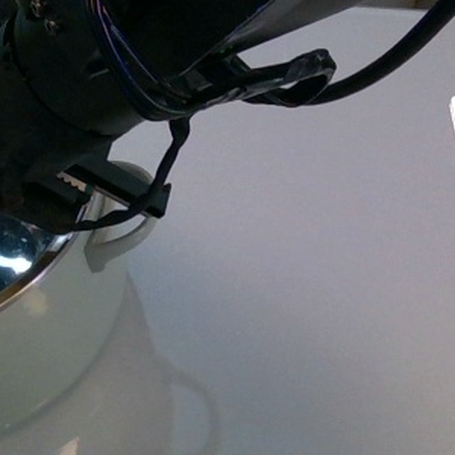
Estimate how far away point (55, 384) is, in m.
0.389
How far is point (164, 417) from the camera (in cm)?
42.0
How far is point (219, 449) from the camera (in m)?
0.404
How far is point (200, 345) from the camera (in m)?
0.481
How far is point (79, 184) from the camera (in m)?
0.290
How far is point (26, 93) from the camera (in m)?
0.198
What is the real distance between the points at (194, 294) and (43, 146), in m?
0.296
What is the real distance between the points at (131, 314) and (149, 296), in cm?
2.6
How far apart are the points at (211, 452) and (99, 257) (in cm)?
15.7
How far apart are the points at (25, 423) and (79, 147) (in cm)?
23.5
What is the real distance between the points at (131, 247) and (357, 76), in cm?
19.9
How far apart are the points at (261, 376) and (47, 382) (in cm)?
16.5
